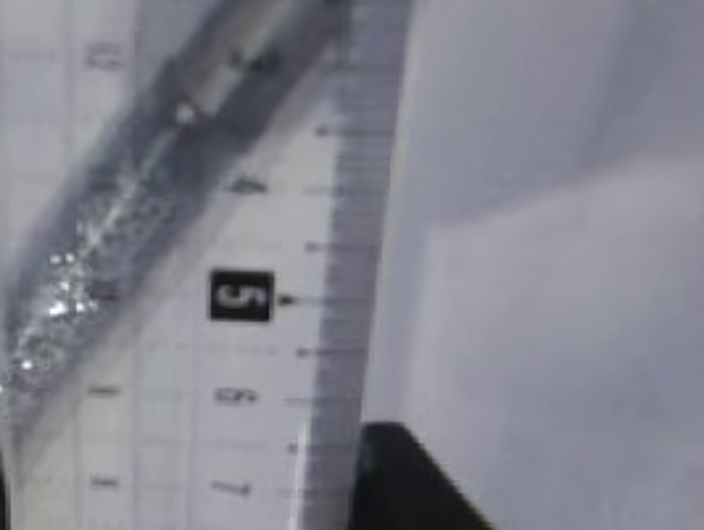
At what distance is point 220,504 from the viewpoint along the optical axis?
0.120 meters

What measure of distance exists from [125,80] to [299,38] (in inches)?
0.56

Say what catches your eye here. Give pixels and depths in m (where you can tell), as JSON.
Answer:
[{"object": "clear ruler", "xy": [204, 135]}, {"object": "silver glue pen", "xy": [127, 201], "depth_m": 0.105}]

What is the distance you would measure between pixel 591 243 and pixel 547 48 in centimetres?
2.5

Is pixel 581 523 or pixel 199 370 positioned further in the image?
pixel 581 523

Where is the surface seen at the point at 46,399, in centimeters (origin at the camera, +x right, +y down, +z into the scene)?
(-2.8, 1.2, 11.6)

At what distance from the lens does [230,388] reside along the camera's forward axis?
11.3 cm

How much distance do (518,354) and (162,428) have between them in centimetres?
6.4

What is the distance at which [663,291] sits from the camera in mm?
162

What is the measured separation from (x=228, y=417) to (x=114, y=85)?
32 millimetres

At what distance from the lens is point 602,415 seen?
0.561 ft

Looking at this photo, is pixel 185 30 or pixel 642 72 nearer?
pixel 185 30

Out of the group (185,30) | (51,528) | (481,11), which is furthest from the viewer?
(481,11)

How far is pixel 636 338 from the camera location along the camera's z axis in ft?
0.543

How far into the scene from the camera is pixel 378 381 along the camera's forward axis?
17.0cm

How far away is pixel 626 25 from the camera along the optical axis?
0.146m

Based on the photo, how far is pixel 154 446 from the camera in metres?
0.117

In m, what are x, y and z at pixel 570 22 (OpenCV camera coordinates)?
(0.024, -0.027, 0.146)
